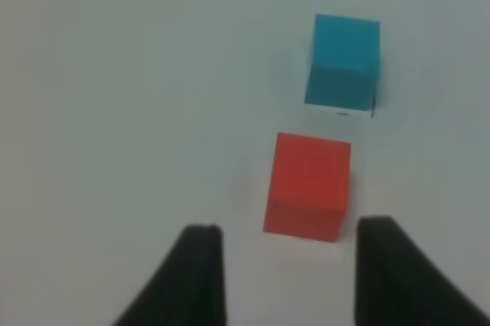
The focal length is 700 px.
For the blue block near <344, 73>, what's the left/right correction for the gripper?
Right 4.7cm.

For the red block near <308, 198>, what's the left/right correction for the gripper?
Right 2.2cm.

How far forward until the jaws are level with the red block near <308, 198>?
~19.5cm.

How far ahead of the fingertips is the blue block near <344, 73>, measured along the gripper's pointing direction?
~27.2cm.

